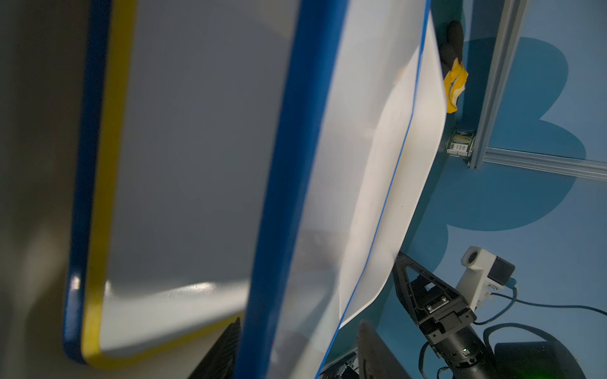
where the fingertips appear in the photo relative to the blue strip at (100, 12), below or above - below
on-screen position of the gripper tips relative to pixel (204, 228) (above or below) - below
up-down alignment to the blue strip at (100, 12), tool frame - up 110 millimetres
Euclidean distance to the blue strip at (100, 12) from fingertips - 137 millimetres
